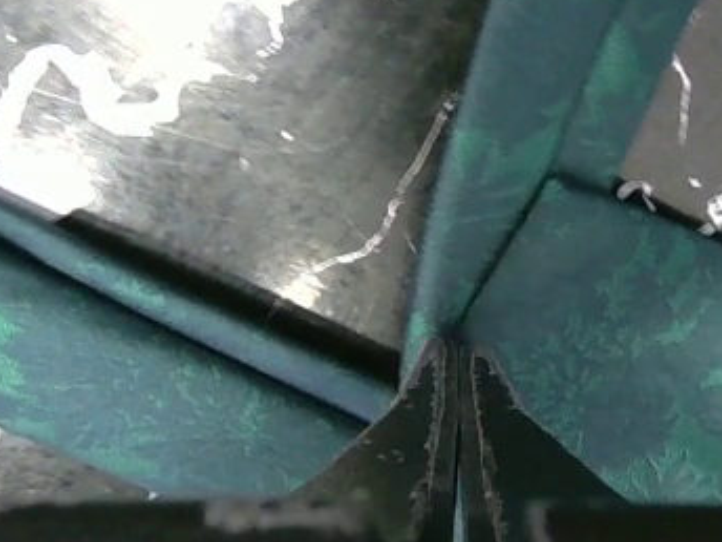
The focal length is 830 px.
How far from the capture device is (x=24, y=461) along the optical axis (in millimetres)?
209

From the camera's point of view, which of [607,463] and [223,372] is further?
[223,372]

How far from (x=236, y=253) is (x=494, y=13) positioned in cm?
6.9

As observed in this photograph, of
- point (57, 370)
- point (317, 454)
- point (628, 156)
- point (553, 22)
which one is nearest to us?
point (553, 22)

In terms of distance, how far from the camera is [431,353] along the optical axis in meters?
0.138

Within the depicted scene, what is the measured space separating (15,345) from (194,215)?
0.044 metres

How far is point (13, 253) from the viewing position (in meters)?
0.157

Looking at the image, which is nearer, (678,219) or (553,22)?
(553,22)

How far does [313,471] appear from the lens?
7.48 inches

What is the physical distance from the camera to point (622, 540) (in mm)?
33

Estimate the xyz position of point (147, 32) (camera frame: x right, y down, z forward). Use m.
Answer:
(-0.032, -0.036, 0.128)

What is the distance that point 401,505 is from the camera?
78 millimetres

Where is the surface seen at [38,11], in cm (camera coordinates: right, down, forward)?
(-4.7, -3.8, 12.7)

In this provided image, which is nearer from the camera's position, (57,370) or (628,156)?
(628,156)

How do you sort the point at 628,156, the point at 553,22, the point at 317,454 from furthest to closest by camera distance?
the point at 317,454, the point at 628,156, the point at 553,22

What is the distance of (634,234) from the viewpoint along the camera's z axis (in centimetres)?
14.4

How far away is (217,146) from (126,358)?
0.051 m

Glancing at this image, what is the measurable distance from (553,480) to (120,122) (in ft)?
0.306

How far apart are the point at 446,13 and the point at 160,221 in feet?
0.214

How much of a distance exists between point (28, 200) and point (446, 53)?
7.9cm

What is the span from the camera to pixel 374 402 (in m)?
0.184

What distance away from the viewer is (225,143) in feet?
0.465

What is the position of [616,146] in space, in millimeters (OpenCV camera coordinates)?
(44, -21, 136)
